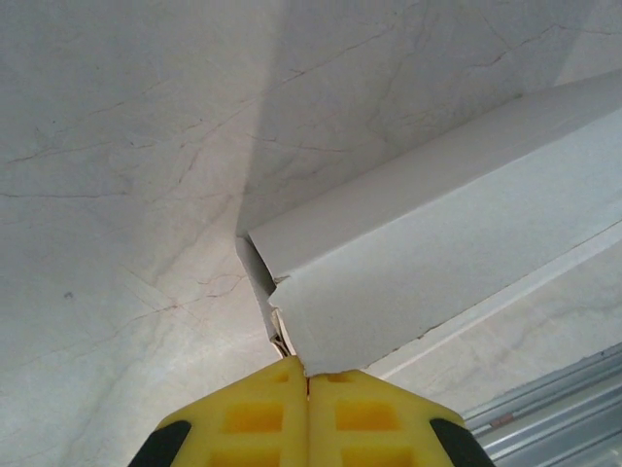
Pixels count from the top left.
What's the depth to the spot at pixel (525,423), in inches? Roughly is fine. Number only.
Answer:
12
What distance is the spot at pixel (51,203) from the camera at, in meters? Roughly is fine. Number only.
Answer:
0.19
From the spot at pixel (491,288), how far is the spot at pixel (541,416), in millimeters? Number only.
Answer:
276
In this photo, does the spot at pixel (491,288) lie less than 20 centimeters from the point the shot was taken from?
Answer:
Yes.
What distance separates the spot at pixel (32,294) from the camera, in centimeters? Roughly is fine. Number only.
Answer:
20
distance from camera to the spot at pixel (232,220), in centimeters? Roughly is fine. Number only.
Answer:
21
